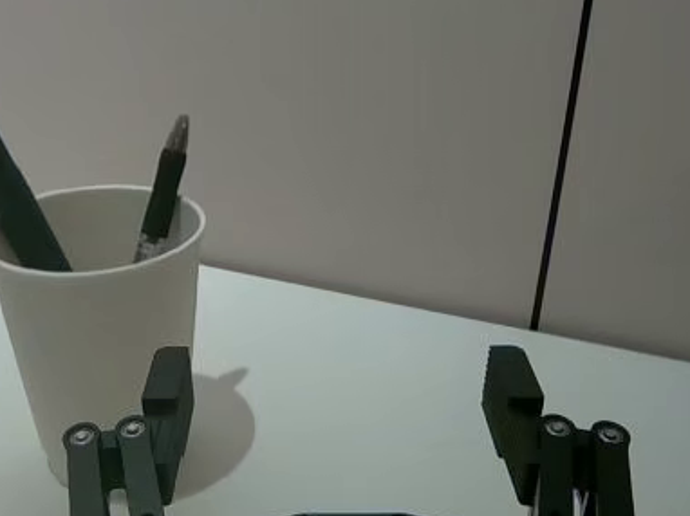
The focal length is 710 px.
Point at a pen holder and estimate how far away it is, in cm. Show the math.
Location: (87, 327)
Edges: (14, 352), (196, 292)
Apparent size = sqrt((196 - 14)^2 + (352 - 292)^2) = 192 px
True size ≈ 7.2 cm
Depth = focal length * true size / apparent size = 710 * 7.2 / 192 = 26.6 cm
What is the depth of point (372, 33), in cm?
40.2
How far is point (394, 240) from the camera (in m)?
0.447
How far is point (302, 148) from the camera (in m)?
0.446
